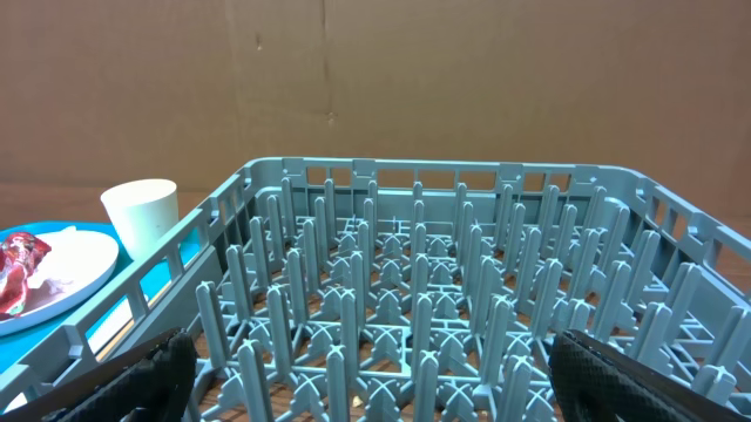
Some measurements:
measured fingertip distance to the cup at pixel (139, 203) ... 0.409m
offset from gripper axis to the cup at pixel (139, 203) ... left: 0.256m, then down: 0.094m
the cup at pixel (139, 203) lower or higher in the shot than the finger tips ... higher
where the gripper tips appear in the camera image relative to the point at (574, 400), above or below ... above
